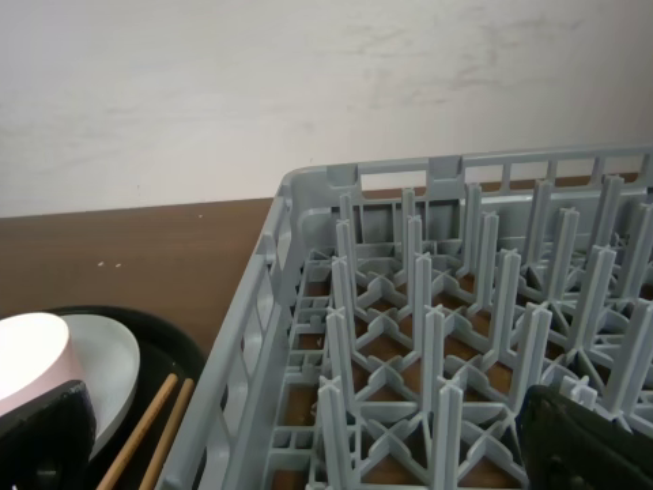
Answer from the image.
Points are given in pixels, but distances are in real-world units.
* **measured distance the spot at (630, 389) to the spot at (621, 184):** 0.197 m
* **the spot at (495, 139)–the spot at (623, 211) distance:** 0.216 m
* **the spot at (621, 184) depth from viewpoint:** 0.381 m
